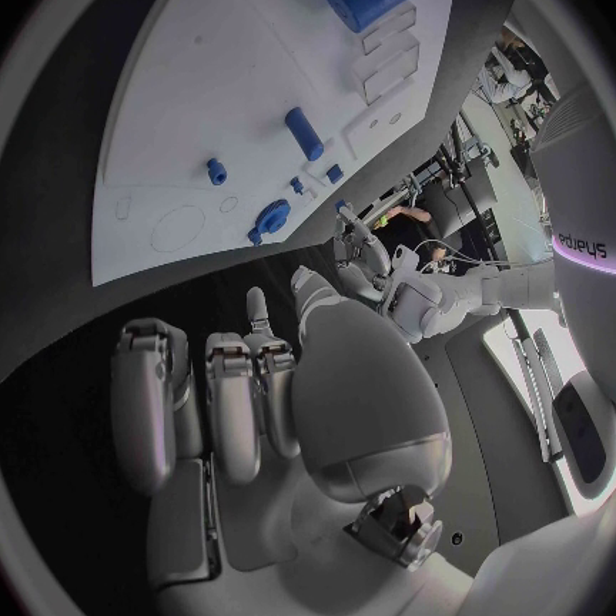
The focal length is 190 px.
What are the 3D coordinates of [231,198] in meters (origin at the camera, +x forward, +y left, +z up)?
(0.196, 0.087, 0.100)

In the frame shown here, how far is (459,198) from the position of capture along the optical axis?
116.0cm

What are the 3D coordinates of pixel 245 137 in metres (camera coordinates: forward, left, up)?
(0.124, 0.049, 0.107)

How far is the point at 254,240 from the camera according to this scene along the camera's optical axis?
302mm

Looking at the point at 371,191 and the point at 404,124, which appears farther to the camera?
the point at 371,191

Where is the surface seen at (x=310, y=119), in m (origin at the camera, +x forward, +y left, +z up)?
(0.150, -0.002, 0.145)

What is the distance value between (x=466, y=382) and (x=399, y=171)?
1735 mm

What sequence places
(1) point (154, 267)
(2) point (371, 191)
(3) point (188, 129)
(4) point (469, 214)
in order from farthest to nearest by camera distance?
1. (4) point (469, 214)
2. (2) point (371, 191)
3. (1) point (154, 267)
4. (3) point (188, 129)

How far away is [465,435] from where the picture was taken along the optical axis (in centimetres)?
110.7

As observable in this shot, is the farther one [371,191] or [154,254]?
[371,191]

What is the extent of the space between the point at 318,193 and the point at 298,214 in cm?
5.8

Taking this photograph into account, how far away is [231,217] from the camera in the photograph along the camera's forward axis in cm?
22.9

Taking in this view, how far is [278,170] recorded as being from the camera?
0.663 feet

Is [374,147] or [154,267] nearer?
[154,267]

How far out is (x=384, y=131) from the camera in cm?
24.6

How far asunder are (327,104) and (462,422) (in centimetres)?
190.9

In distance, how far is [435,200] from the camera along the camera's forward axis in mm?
1321

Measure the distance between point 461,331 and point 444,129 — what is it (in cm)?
214.2

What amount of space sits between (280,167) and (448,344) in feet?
7.892

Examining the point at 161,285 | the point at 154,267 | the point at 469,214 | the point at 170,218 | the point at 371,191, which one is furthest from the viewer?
the point at 469,214

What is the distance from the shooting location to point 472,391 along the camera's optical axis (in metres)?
1.293

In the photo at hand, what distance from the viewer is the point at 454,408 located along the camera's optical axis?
52.62 inches

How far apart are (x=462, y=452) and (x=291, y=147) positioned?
183.3 centimetres
